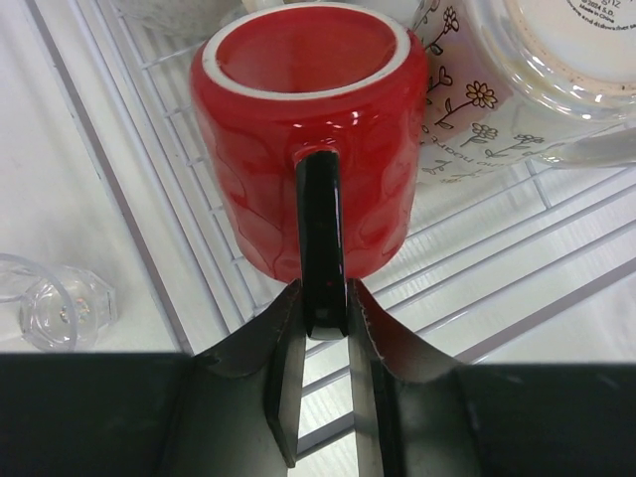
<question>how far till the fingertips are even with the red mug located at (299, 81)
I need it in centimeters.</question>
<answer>4.0 centimeters ahead.</answer>
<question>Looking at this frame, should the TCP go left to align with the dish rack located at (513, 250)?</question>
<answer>no</answer>
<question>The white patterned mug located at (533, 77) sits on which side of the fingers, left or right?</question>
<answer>The white patterned mug located at (533, 77)? right.</answer>
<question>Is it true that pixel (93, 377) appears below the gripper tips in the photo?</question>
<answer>Yes.</answer>
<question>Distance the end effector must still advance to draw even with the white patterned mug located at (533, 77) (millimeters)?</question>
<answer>Roughly 28 millimeters ahead of the tips.</answer>
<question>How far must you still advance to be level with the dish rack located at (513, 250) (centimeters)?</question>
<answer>About 8.0 centimeters along the axis.</answer>
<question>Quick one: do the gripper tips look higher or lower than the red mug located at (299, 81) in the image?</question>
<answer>The gripper tips are lower in the image.</answer>
